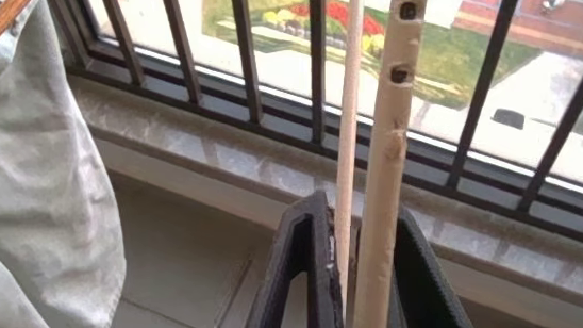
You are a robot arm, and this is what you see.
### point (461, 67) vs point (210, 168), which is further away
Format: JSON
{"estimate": "point (210, 168)"}

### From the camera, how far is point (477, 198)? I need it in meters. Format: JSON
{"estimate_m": 1.24}

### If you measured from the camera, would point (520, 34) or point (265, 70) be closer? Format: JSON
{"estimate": "point (520, 34)"}

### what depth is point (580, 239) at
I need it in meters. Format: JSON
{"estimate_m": 1.21}

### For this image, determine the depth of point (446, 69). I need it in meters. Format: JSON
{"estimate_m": 1.08}

